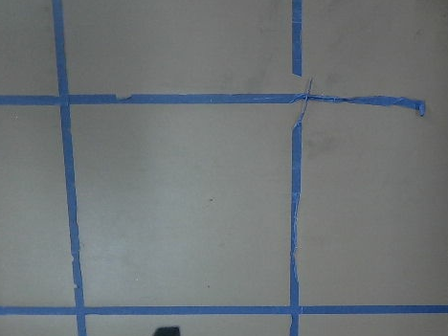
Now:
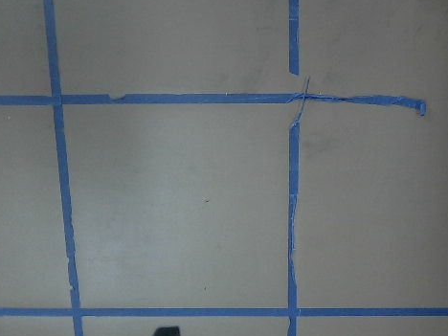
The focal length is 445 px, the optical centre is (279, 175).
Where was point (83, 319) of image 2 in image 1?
[87, 317]
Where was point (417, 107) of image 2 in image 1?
[417, 108]
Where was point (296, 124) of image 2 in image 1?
[299, 124]
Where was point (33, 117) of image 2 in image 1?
[41, 116]
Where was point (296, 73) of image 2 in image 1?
[299, 74]
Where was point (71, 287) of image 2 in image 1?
[75, 286]
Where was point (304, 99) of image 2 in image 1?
[307, 99]
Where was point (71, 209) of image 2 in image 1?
[76, 207]
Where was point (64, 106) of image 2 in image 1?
[71, 106]
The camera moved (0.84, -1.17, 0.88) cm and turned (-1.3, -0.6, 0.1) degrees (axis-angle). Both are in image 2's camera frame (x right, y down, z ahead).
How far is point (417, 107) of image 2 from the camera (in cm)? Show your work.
In image 1: (417, 108)
Lens distortion: small
With the camera's turn undone = (417, 108) rotated by (1.3, 0.6, -0.1) degrees = (423, 97)
Disparity in y = 97 − 107 = -10 px
Pixels from centre = 97 − 175 = -78 px
Depth = (focal length × move down − pixels from centre × move ahead) / disparity = (445 × (-1.17) − (-78) × 0.88) / (-10) = (-520.65 − (-68.64)) / (-10) = -452.01 / (-10) = 45.2 cm
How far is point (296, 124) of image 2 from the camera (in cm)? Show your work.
In image 1: (299, 124)
Lens distortion: small
With the camera's turn undone = (299, 124) rotated by (1.3, 0.6, -0.1) degrees = (304, 114)
Disparity in y = 114 − 124 = -10 px
Pixels from centre = 114 − 175 = -61 px
Depth = (focal length × move down − pixels from centre × move ahead) / disparity = (445 × (-1.17) − (-61) × 0.88) / (-10) = (-520.65 − (-53.68)) / (-10) = -466.97 / (-10) = 46.7 cm
